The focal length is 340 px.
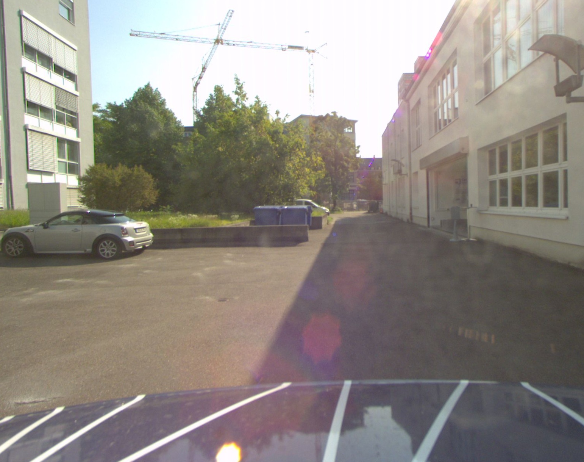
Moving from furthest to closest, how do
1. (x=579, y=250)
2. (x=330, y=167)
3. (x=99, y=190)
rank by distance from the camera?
1. (x=330, y=167)
2. (x=99, y=190)
3. (x=579, y=250)

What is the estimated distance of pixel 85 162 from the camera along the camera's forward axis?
85.5 ft

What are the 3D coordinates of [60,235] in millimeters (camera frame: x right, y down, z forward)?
(-6125, 88, 10647)

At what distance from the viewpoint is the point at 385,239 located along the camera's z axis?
14008mm

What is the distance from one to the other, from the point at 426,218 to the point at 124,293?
15.6 m

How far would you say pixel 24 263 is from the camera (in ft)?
35.9

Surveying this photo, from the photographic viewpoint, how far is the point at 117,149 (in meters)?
33.9

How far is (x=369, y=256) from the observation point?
9685mm

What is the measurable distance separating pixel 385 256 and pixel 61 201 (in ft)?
38.6

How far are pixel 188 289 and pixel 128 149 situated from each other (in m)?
30.0

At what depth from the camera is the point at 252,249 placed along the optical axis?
11.9m

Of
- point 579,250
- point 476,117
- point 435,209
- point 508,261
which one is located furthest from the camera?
point 435,209

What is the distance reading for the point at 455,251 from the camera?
378 inches

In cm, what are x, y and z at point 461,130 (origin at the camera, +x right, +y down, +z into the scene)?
(653, -380, 1203)

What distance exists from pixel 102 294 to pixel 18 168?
17612 millimetres

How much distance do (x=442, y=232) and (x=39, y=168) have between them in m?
22.4

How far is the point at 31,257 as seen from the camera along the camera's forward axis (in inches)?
426

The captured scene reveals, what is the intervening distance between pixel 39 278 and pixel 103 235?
1.82 m

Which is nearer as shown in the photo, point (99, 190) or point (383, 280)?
point (383, 280)

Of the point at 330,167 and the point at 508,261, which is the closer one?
the point at 508,261

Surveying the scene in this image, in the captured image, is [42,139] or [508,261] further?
[42,139]

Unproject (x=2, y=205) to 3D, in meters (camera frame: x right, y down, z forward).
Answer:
(-13.92, -1.34, 19.67)

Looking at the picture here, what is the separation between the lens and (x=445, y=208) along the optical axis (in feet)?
57.9
